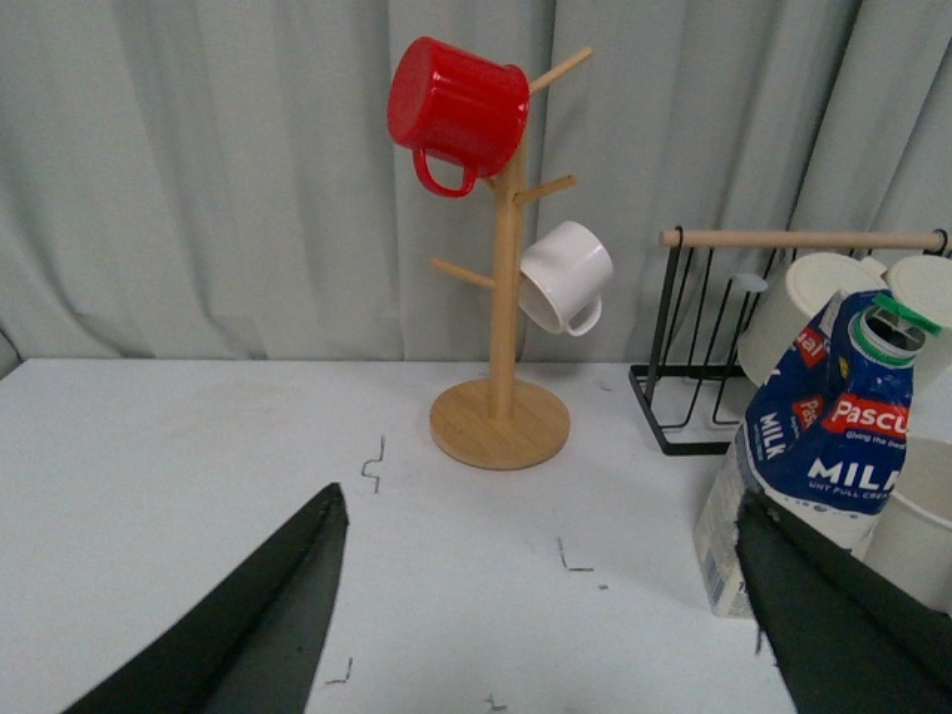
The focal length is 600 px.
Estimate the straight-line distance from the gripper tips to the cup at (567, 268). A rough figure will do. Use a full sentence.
The Euclidean distance from the gripper fingertips to the cup at (567, 268) is 386 mm.
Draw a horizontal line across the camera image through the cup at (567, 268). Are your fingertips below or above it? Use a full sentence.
In the camera image, the fingertips are below the cup at (567, 268).
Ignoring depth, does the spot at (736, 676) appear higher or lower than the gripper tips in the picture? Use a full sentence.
In the picture, the spot at (736, 676) appears lower than the gripper tips.
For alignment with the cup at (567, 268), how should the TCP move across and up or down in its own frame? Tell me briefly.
Move 64 mm right and 98 mm down.
